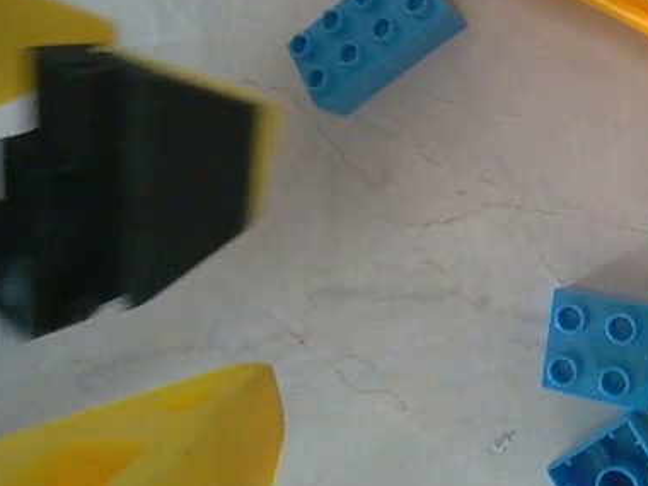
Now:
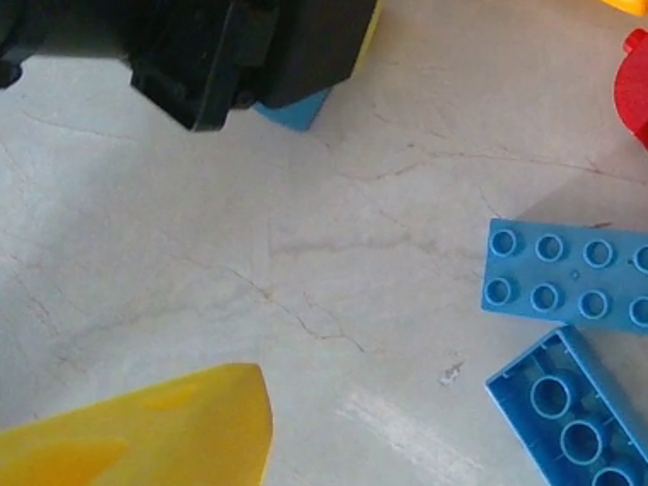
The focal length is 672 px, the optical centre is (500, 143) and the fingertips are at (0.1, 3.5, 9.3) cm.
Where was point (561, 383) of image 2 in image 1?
[630, 476]
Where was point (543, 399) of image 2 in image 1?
out of view
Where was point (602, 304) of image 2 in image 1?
out of view
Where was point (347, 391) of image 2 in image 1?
[388, 450]
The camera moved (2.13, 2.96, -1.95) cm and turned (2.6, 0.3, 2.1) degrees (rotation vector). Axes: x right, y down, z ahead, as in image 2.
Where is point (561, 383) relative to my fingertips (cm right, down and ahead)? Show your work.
In image 1: (630, 476)
Lens distortion: small
With the camera's turn undone = (630, 476) rotated by (-2.6, -0.3, -2.1) degrees = (642, 509)
Parallax in y = 509 - 383 = 126 px
Pixels from centre = 509 - 143 = 366 px
Depth = (focal length * move down - pixels from centre * move ahead) / parallax = (672 * 2.96 - 366 * (-1.95)) / 126 = (1989.12 - (-713.7)) / 126 = 2702.82 / 126 = 21.5 cm
Right of the camera = (x - centre x) * depth / focal length = (561 - 500) * 21.5 / 672 = 2.0 cm
Down from the camera = (y - centre y) * depth / focal length = (383 - 143) * 21.5 / 672 = 7.7 cm
From the fingertips = (right, down, depth) - fingertips = (2.0, 7.7, 21.5) - (0.1, 3.5, 9.3) = (1.9, 4.2, 12.2) cm
Between the fingers? no
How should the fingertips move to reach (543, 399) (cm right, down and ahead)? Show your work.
In image 1: out of view, so can't triangulate
Estimated depth: about 21.2 cm
Right of the camera = (x - centre x) * depth / focal length = (543 - 500) * 21.2 / 672 = 1.4 cm
Down from the camera = (y - centre y) * depth / focal length = (399 - 143) * 21.2 / 672 = 8.1 cm
From the fingertips = (right, down, depth) - fingertips = (1.4, 8.1, 21.2) - (0.1, 3.5, 9.3) = (1.3, 4.6, 11.9) cm
Between the fingers? no
